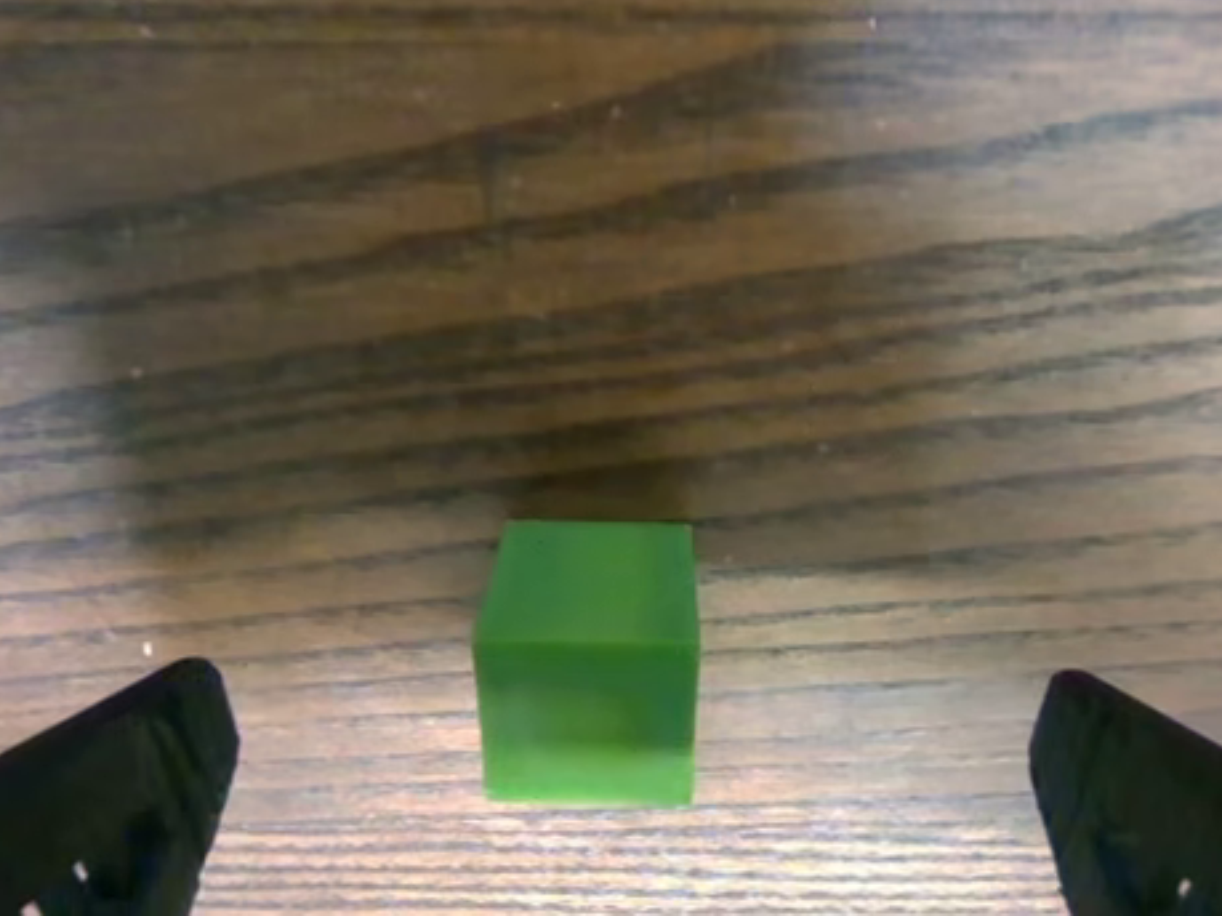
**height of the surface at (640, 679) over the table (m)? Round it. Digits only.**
0.03

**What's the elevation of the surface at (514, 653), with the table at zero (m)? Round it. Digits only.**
0.03

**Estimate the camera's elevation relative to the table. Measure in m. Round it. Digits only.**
0.11

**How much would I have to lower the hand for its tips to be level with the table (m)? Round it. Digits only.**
0.03

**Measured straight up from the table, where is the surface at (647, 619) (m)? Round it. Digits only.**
0.02

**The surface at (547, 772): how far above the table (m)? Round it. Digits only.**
0.03

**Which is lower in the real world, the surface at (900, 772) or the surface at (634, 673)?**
surface at (900, 772)

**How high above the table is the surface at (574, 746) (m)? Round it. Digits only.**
0.03

